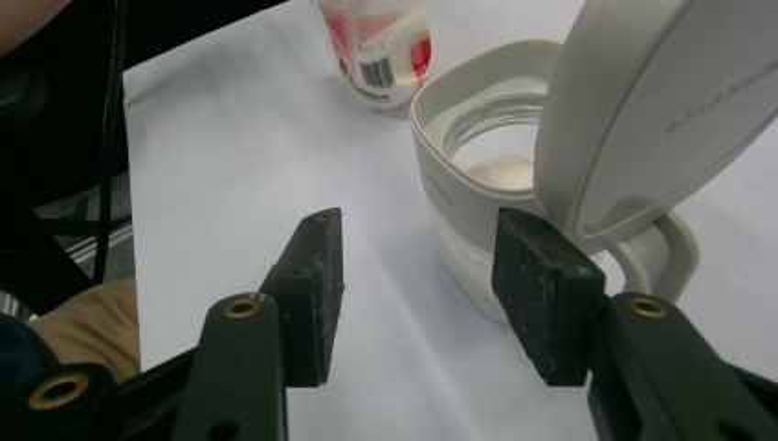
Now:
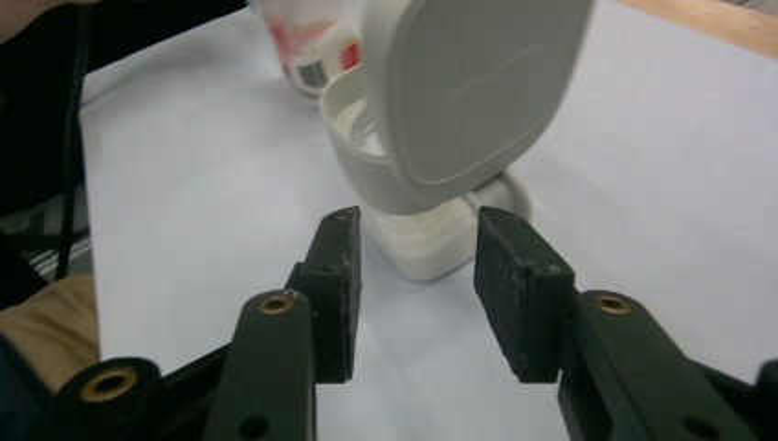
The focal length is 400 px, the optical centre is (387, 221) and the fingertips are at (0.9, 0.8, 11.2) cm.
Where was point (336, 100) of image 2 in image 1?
[430, 103]
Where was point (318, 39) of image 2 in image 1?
[387, 33]
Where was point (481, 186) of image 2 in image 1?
[634, 233]
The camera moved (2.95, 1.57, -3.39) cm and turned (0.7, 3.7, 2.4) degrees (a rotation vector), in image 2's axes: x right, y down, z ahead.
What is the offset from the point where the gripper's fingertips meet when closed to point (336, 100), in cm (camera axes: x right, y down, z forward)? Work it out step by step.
Same point in image 1: (430, 103)
Lens distortion: small
With the camera's turn undone = (430, 103) rotated by (-0.7, -3.7, -2.4) degrees = (399, 108)
Parallax in x = 399 - 336 = 63 px
Pixels from centre = 399 - 387 = 12 px
Depth = (focal length × move right - pixels from centre × move ahead) / parallax = (400 × 2.95 - 12 × (-3.39)) / 63 = (1180 - (-40.68)) / 63 = 1220.68 / 63 = 19.4 cm
Right of the camera = (x - centre x) × depth / focal length = (336 - 387) × 19.4 / 400 = -2.5 cm
Down from the camera = (y - centre y) × depth / focal length = (100 - 221) × 19.4 / 400 = -5.9 cm
Offset = (right, down, depth) - fingertips = (-2.5, -5.9, 19.4) - (0.9, 0.8, 11.2) = (-3.4, -6.7, 8.2) cm
Between the fingers? no
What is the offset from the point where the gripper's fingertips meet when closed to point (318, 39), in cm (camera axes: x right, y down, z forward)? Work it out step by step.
Same point in image 1: (387, 33)
Lens distortion: small
With the camera's turn undone = (387, 33) rotated by (-0.7, -3.7, -2.4) degrees = (353, 39)
Parallax in x = 353 - 318 = 35 px
Pixels from centre = 353 - 387 = -34 px
Depth = (focal length × move right - pixels from centre × move ahead) / parallax = (400 × 2.95 - (-34) × (-3.39)) / 35 = (1180 - 115.26) / 35 = 1064.74 / 35 = 30.4 cm
Right of the camera = (x - centre x) × depth / focal length = (318 - 387) × 30.4 / 400 = -5.2 cm
Down from the camera = (y - centre y) × depth / focal length = (39 - 221) × 30.4 / 400 = -13.8 cm
Offset = (right, down, depth) - fingertips = (-5.2, -13.8, 30.4) - (0.9, 0.8, 11.2) = (-6.1, -14.6, 19.2) cm
Between the fingers? no
